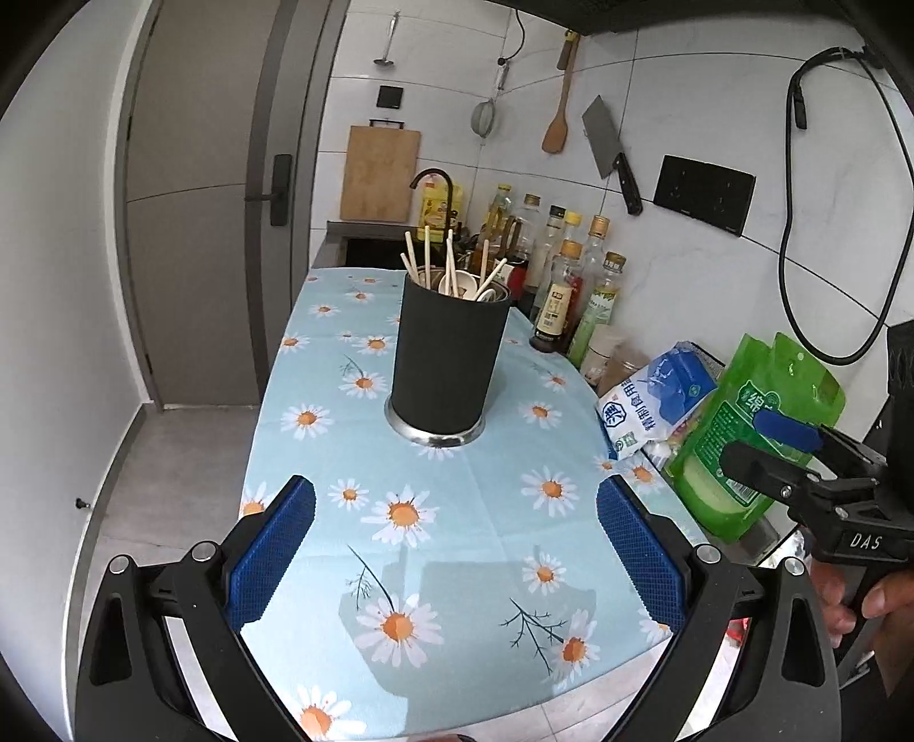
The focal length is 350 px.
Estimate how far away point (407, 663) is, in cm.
18.3
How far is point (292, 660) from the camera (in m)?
0.163
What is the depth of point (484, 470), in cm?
35.9
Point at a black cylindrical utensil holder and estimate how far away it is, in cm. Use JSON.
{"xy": [449, 341], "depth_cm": 31.6}
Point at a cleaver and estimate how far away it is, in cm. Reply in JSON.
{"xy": [610, 158], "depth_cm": 50.7}
